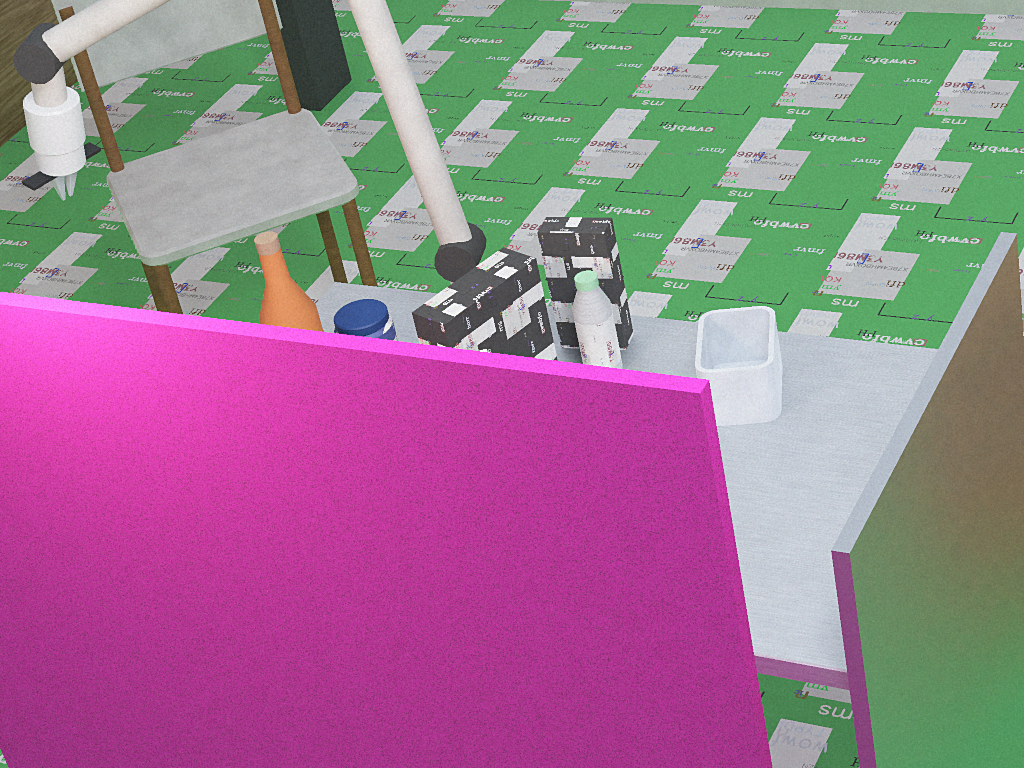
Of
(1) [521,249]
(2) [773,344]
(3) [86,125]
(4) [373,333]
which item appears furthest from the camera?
(3) [86,125]

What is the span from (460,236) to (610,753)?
94.6cm

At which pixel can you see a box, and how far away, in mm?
(576, 256), 2868 mm

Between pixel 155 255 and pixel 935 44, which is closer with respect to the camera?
pixel 155 255

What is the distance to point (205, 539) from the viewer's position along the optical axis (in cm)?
225.7

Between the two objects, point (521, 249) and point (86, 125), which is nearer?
point (521, 249)

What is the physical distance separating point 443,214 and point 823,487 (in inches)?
25.16

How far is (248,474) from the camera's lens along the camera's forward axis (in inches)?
85.17

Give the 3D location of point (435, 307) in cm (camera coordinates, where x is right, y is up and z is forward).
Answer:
(-9.6, 9.6, 273.6)

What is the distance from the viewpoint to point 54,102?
2908mm

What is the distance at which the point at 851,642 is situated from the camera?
2.309 m

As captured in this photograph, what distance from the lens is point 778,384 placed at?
275.1 centimetres

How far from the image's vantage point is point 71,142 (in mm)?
2939

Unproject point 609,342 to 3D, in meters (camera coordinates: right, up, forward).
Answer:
(0.127, 0.054, 2.861)

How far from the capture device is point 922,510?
2446mm

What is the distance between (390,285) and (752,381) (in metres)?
2.144

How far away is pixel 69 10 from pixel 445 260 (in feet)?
5.309

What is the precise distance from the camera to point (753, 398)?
2.726 m
